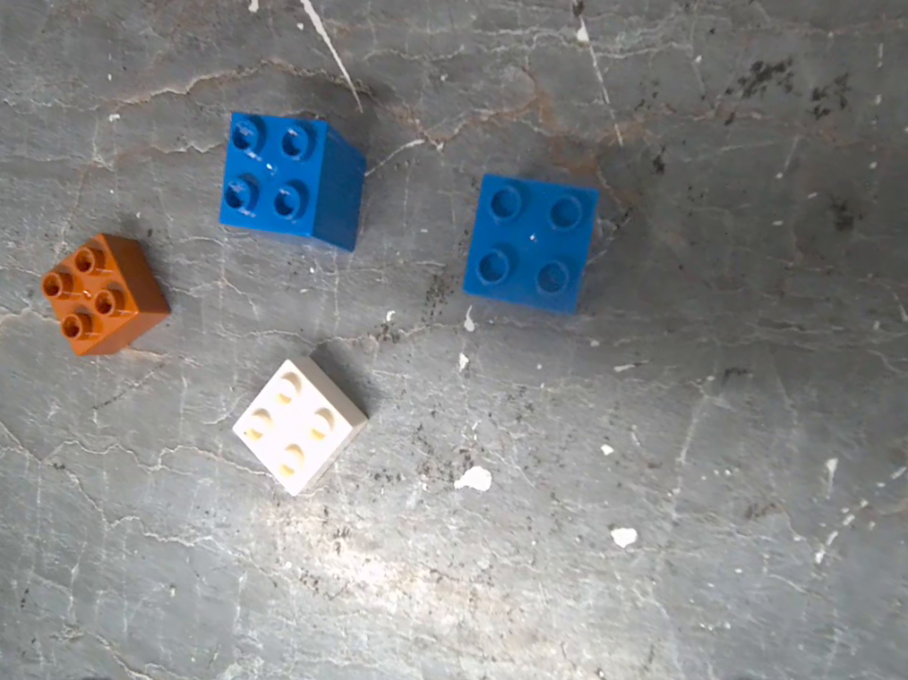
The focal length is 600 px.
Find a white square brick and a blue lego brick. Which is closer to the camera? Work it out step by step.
White square brick: pixel (298, 426), depth ≈ 20.2 cm
Blue lego brick: pixel (292, 165), depth ≈ 17.8 cm
Compare the depths: 17.8 < 20.2
Answer: blue lego brick
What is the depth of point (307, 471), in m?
0.202
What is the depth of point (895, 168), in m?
0.176
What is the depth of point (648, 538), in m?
0.197
